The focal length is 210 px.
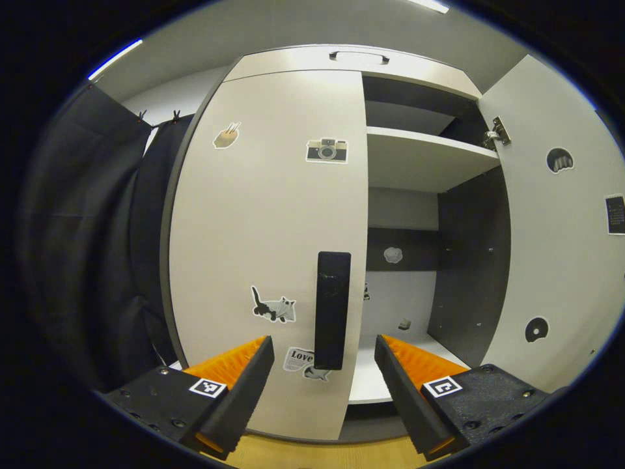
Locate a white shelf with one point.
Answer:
[425, 156]

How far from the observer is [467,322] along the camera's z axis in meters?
0.308

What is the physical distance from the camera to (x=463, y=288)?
0.351m

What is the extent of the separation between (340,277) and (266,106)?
27.9 centimetres

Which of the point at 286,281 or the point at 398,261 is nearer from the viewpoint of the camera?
the point at 286,281

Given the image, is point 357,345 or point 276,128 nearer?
point 357,345

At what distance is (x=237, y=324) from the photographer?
0.224 m

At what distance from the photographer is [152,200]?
2.297 feet

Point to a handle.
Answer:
(359, 55)

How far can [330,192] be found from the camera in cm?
22.5

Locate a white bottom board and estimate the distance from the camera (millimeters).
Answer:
[369, 380], 289 millimeters

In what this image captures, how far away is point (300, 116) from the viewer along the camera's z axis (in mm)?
239

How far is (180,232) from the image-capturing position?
237 millimetres

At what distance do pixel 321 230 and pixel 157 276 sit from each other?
0.832m

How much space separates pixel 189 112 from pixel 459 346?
1428 mm

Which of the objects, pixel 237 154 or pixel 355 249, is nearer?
pixel 355 249

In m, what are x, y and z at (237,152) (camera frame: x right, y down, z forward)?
(-0.098, -0.120, 0.241)

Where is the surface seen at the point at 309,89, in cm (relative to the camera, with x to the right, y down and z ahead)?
(-0.9, -24.7, 24.2)

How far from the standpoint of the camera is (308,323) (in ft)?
0.710

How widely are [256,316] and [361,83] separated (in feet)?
1.317
